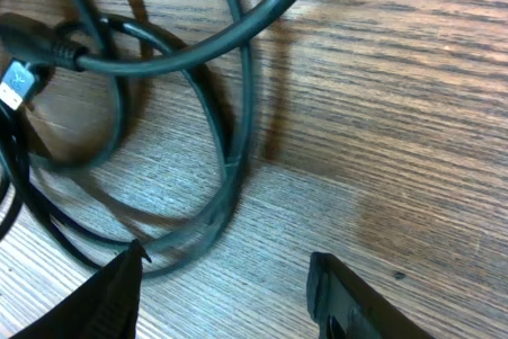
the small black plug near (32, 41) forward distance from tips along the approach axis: 59 millimetres
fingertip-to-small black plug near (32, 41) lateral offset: 70 millimetres left
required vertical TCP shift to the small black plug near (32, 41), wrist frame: 48 millimetres up
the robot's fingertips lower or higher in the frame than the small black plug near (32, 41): lower
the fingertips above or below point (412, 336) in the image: above
